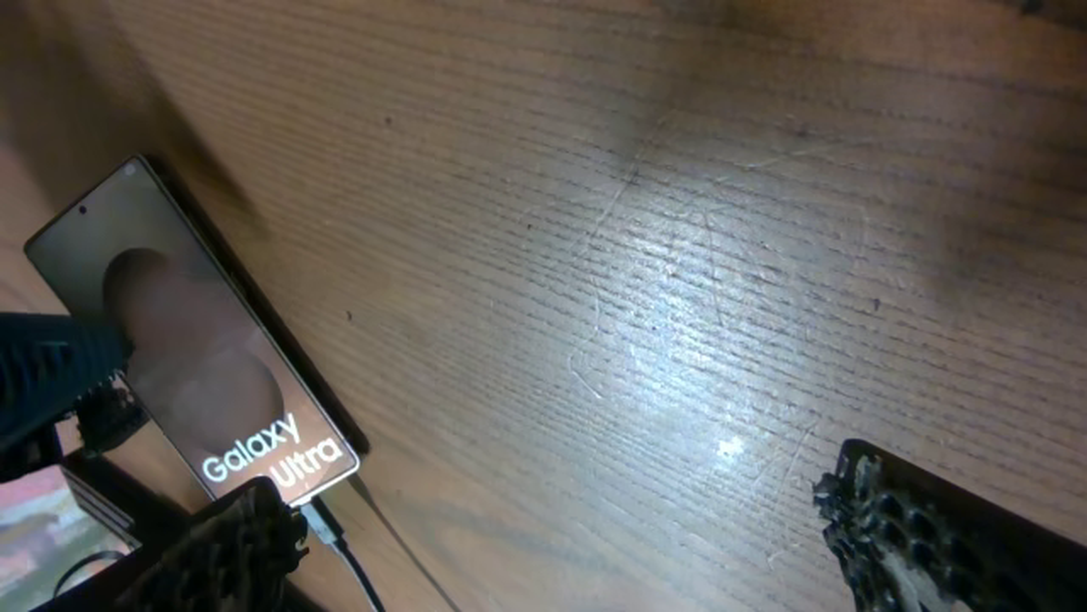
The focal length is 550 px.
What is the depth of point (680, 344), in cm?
15.1
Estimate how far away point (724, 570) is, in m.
0.18
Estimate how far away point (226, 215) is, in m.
0.22
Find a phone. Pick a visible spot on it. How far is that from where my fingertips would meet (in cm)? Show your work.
Where the fingertips would meet: at (537, 505), depth ~ 9.5 cm
Phone: at (133, 260), depth ~ 23.6 cm
Ahead = object depth - fingertip depth = 23.6 - 9.5 = 14.1 cm
Right of the fingertips ~ -17.5 cm
Down from the fingertips ~ -5.3 cm
Distance = sqrt(ahead**2 + right**2 + down**2) = sqrt(14.1**2 + (-17.5)**2 + (-5.3)**2) = 23.1 cm
